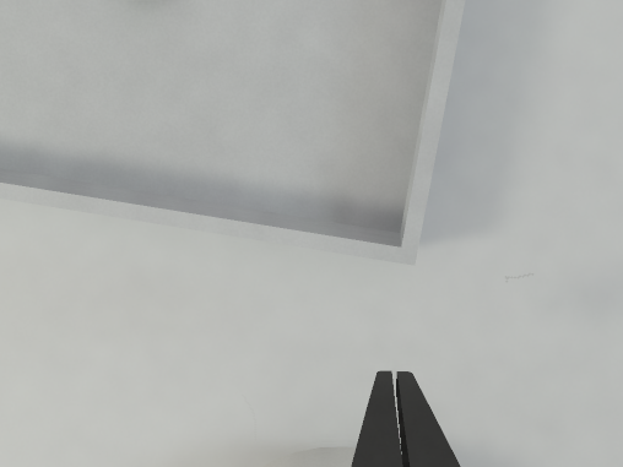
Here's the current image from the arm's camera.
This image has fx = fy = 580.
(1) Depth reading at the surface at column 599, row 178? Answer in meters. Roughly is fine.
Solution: 0.17 metres
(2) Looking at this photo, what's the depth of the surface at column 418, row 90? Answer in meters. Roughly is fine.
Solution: 0.16 metres
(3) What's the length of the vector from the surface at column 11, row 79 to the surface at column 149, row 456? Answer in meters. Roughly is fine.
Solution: 0.13 metres
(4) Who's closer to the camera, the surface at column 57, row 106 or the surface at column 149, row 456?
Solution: The surface at column 57, row 106
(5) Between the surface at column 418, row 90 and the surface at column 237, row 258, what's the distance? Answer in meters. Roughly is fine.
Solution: 0.08 metres
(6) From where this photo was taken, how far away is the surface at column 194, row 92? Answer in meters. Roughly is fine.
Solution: 0.17 metres
